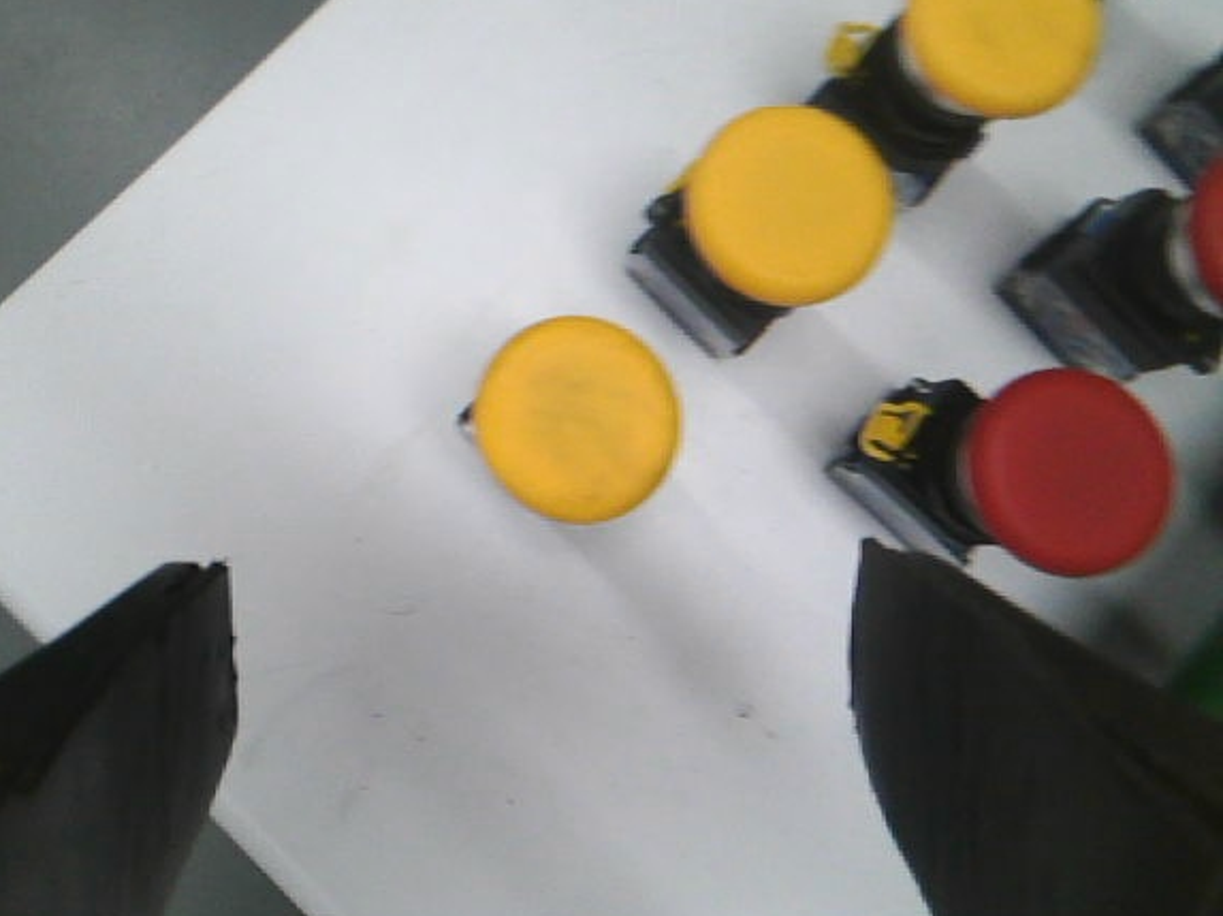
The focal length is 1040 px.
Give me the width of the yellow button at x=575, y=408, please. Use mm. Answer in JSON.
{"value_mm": 37}
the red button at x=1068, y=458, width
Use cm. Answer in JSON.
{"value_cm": 3.7}
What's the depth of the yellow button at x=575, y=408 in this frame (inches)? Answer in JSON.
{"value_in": 7.4}
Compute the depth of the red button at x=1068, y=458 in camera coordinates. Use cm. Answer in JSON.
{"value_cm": 19.2}
